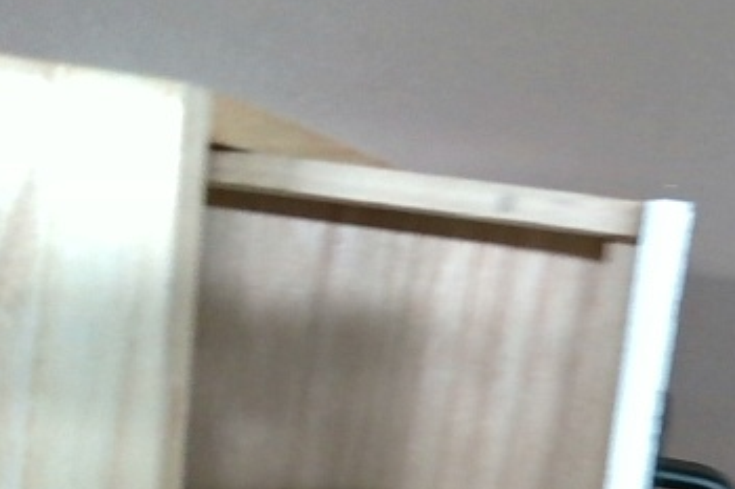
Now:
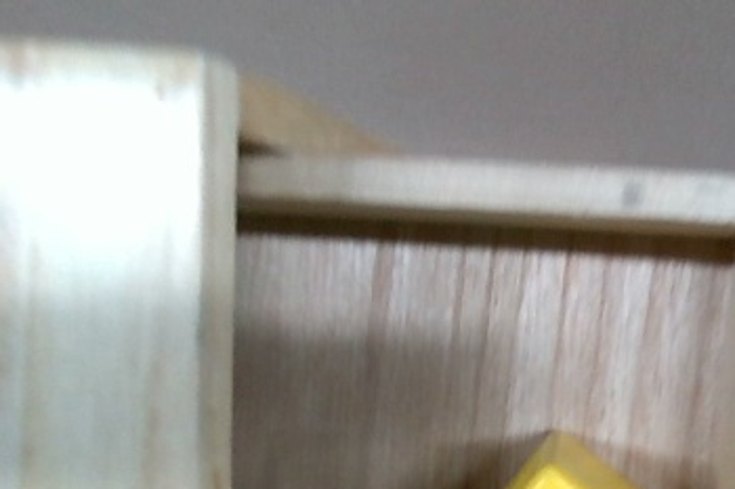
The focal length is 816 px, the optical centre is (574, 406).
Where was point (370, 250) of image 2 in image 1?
[320, 227]
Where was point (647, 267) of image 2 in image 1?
[539, 257]
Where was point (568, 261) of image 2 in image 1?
[477, 247]
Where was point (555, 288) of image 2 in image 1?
[466, 269]
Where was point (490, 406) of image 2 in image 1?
[409, 360]
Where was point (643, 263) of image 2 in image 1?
[536, 254]
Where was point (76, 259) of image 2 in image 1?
[83, 223]
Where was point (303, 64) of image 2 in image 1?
[288, 54]
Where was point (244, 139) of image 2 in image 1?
[214, 143]
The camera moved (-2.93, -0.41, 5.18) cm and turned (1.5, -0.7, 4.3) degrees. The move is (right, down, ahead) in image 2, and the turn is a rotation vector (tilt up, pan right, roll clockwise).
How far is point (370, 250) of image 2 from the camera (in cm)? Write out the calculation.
Match in image 1: (320, 227)
Lens distortion: small
Without the rotation = (320, 227) rotated by (-1.5, 0.7, -4.3) degrees = (320, 269)
Parallax in x = 320 - 370 = -50 px
Pixels from centre = 320 - 574 = -254 px
Depth = (focal length * move right - pixels from centre * move ahead) / parallax = (816 * (-2.93) - (-254) * 5.18) / (-50) = (-2390.88 - (-1315.72)) / (-50) = -1075.16 / (-50) = 21.5 cm
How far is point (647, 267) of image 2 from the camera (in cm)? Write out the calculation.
Match in image 1: (539, 257)
Lens distortion: small
Without the rotation = (539, 257) rotated by (-1.5, 0.7, -4.3) degrees = (539, 282)
Parallax in x = 539 - 647 = -108 px
Pixels from centre = 539 - 574 = -35 px
Depth = (focal length * move right - pixels from centre * move ahead) / parallax = (816 * (-2.93) - (-35) * 5.18) / (-108) = (-2390.88 - (-181.3)) / (-108) = -2209.58 / (-108) = 20.5 cm
